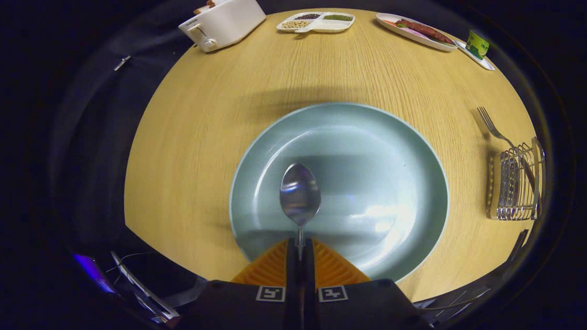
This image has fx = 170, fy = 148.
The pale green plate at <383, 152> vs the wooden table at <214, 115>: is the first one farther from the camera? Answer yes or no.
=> no
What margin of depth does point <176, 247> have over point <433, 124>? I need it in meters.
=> approx. 0.049 m
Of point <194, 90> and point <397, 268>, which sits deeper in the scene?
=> point <194, 90>
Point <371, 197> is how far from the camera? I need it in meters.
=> approx. 0.152 m
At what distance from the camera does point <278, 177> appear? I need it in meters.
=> approx. 0.174 m
